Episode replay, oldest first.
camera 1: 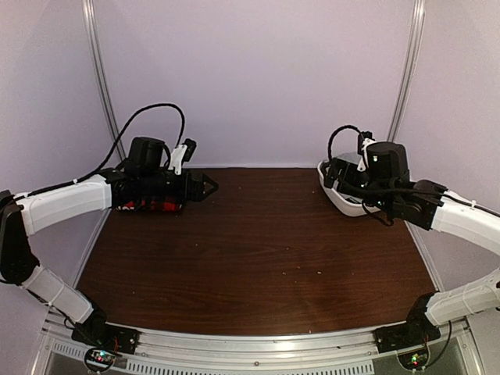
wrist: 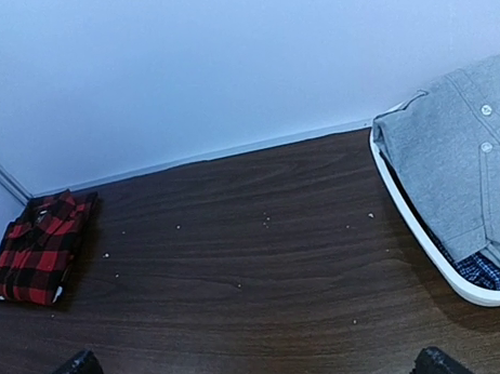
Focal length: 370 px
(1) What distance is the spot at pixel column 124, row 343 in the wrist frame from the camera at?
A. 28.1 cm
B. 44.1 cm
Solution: B
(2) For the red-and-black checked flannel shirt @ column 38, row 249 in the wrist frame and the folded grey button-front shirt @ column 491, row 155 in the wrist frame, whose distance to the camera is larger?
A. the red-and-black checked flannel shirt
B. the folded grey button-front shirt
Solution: A
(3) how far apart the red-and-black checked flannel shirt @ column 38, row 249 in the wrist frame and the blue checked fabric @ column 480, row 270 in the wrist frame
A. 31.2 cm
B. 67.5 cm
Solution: B
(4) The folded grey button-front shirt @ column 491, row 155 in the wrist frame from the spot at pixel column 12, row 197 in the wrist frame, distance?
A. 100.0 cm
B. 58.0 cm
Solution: A
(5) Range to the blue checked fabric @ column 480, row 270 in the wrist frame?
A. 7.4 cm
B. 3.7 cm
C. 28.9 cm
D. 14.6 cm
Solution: C
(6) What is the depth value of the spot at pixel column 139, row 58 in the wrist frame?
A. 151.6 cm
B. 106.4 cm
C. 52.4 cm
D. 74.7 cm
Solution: C
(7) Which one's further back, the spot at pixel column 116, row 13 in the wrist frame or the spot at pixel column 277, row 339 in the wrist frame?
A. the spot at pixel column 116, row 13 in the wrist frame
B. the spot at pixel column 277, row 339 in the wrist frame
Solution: A
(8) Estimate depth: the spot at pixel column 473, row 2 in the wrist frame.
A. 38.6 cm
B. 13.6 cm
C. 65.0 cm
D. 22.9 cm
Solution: A
